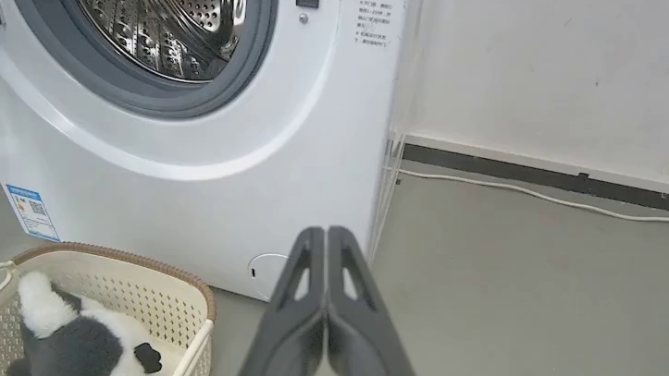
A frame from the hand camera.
Could you check which is nearer to the camera, the grey floor at pixel (604, 347) or pixel (102, 305)?
pixel (102, 305)

Of the two, pixel (113, 299) and pixel (271, 64), which is closest to the camera?
pixel (271, 64)

How far does the camera sit from pixel (315, 217), in m? Number only.
0.563

Which is closer: pixel (73, 123), pixel (360, 8)?
pixel (360, 8)

